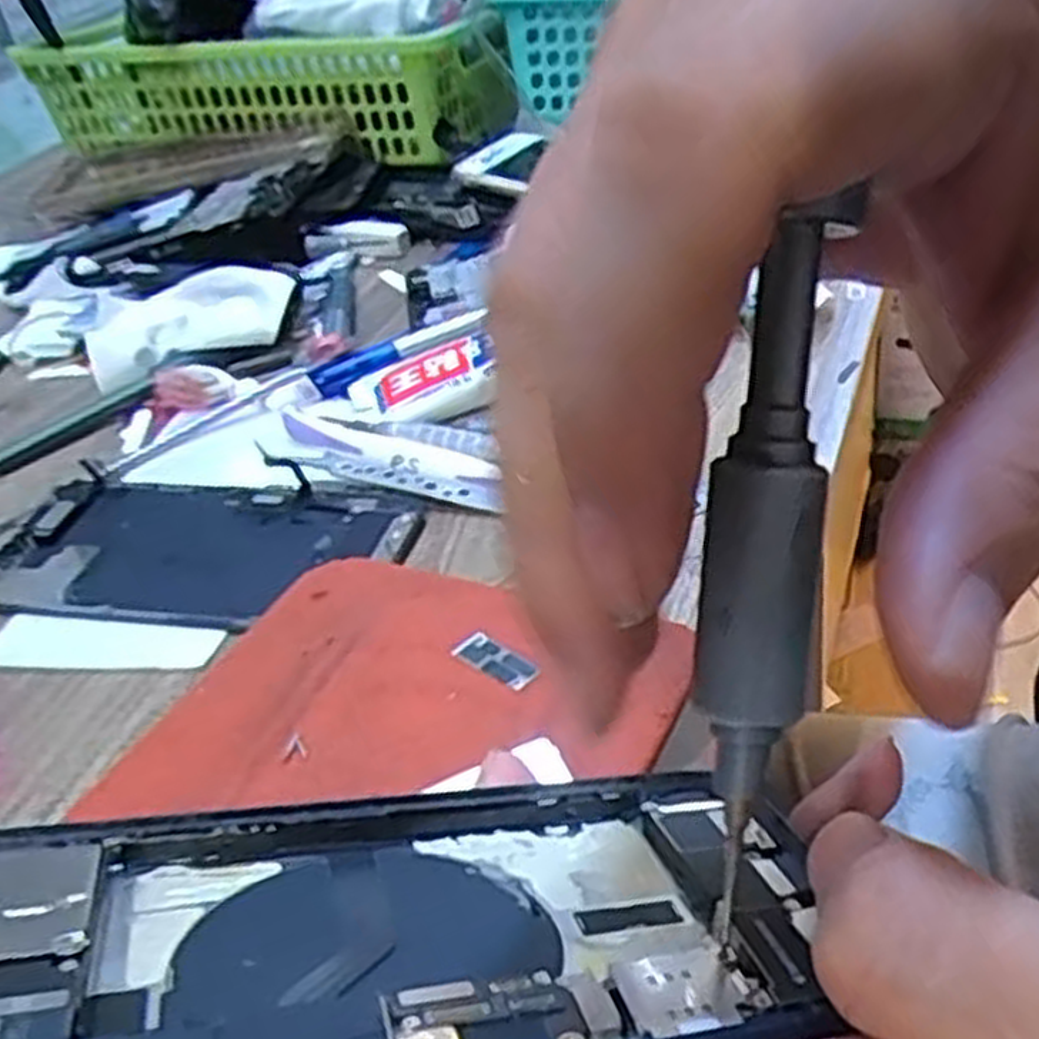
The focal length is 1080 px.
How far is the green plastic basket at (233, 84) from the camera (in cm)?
67.7
